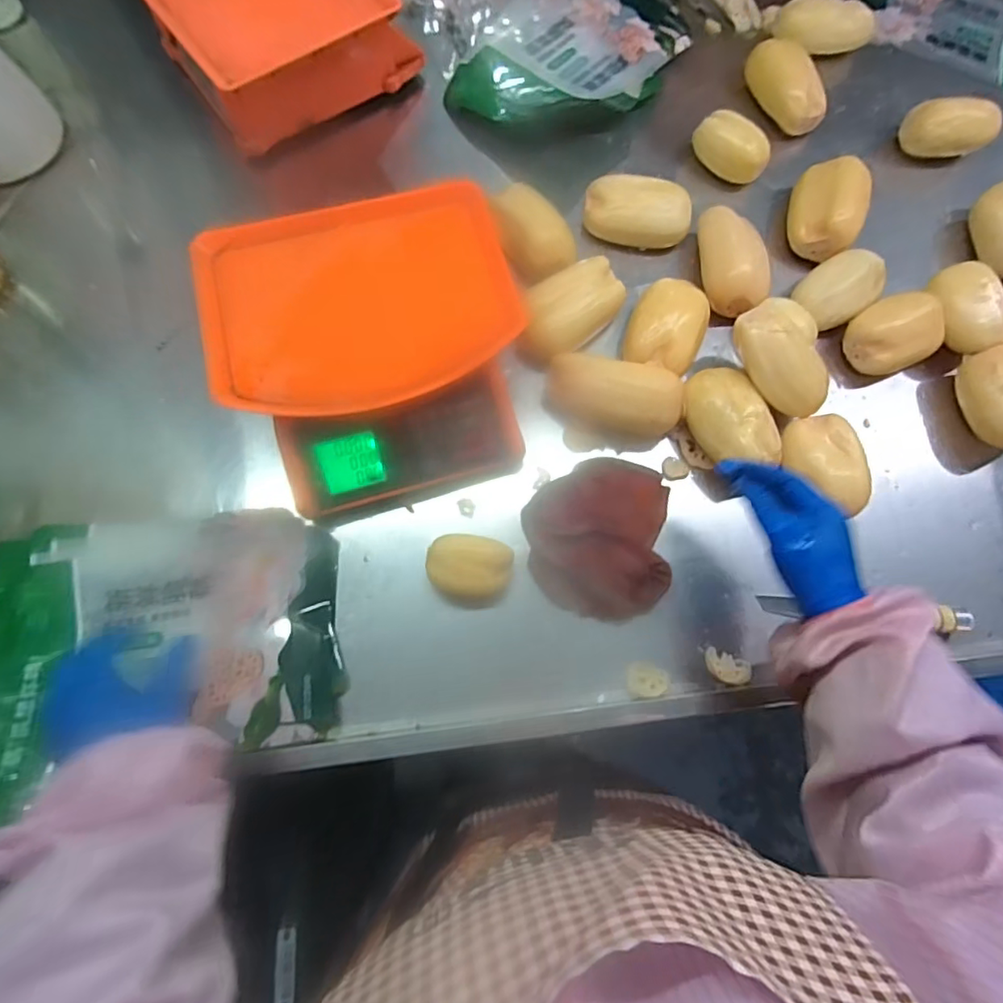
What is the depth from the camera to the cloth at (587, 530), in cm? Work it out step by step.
Edges: (600, 457), (600, 621)
Real size across the view ≈ 17.0 cm
Apparent size = 621 - 457 = 164 px
Focal length ≈ 550 px
Distance from the camera = focal length × real size / apparent size = 550 × 17.0 / 164 = 57.0 cm
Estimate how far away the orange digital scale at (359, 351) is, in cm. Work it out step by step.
Edges: (207, 384), (528, 320)
Real size across the view ≈ 33.8 cm
Apparent size = √((528 - 207)² + (384 - 320)²) = 327 px
Distance from the camera = focal length × real size / apparent size = 550 × 33.8 / 327 = 56.9 cm
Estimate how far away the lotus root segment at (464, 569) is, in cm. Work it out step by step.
Edges: (425, 569), (514, 569)
Real size across the view ≈ 8.8 cm
Apparent size = 514 - 425 = 89 px
Distance from the camera = focal length × real size / apparent size = 550 × 8.8 / 89 = 54.4 cm
